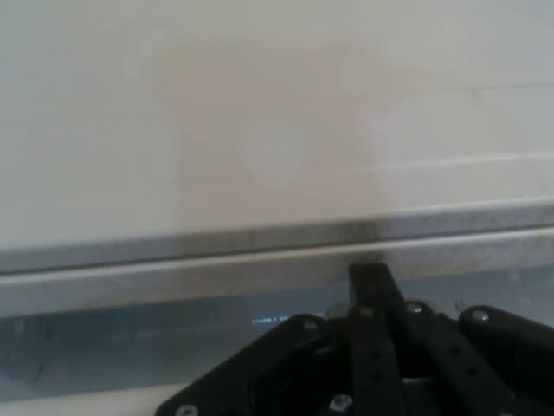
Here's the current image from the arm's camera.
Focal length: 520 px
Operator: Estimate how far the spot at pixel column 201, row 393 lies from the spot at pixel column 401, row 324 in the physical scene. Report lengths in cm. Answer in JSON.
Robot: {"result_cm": 5.2}
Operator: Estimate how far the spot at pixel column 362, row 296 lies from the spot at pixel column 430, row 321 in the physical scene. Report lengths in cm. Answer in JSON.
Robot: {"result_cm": 2.1}
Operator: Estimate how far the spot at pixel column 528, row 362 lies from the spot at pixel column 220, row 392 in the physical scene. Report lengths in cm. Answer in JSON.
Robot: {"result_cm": 7.3}
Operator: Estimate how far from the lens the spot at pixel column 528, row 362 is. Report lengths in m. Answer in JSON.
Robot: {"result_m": 0.125}
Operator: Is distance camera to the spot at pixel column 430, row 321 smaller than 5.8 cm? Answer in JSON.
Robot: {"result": false}
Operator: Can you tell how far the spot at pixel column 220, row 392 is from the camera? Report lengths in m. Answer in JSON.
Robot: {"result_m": 0.106}
